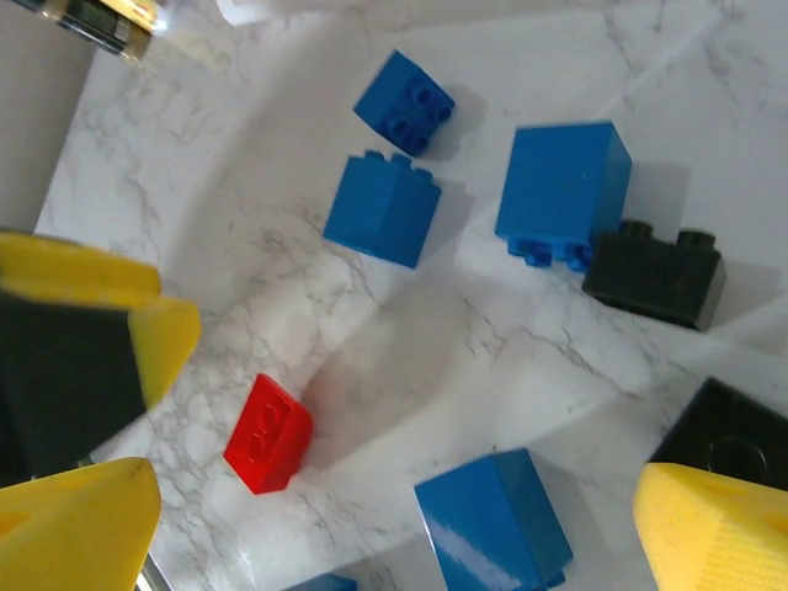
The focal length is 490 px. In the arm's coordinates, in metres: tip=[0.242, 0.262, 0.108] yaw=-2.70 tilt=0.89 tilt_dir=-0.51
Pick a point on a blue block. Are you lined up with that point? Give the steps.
Blue block: pixel (494, 528)
Going straight down, the gripper lands at: (559, 460)
Offset right in the picture ≈ -0.011 m
Offset up in the picture ≈ -0.019 m
Picture right, in the arm's axes = (cos(yaw), sin(yaw)) = (cos(-2.70), sin(-2.70)) = (-0.904, -0.427)
Picture up, in the arm's axes = (-sin(yaw), cos(yaw)) = (0.427, -0.904)
Move = offset right · picture right + offset up · picture up = -0.011 · (-0.904, -0.427) + (-0.019) · (0.427, -0.904) = (0.002, 0.022) m
Target = tip + move = (0.242, 0.262) + (0.002, 0.022) = (0.244, 0.284) m
Distance to move = √(0.002² + 0.022²) = 0.022 m
Lined up (within 0.02 m)? 0.022 ≥ 0.02, so no
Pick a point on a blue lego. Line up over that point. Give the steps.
Blue lego: pixel (403, 105)
Going straight down, the gripper lands at: (559, 460)
Offset right in the picture ≈ -0.042 m
Offset up in the picture ≈ 0.142 m
Picture right, in the arm's axes = (cos(yaw), sin(yaw)) = (cos(-2.70), sin(-2.70)) = (-0.904, -0.427)
Picture up, in the arm's axes = (-sin(yaw), cos(yaw)) = (0.427, -0.904)
Move = offset right · picture right + offset up · picture up = -0.042 · (-0.904, -0.427) + 0.142 · (0.427, -0.904) = (0.099, -0.110) m
Target = tip + move = (0.242, 0.262) + (0.099, -0.110) = (0.341, 0.152) m
Distance to move = √(0.099² + (-0.110)²) = 0.148 m
Already lined up (within 0.02 m)? 0.148 ≥ 0.02, so no
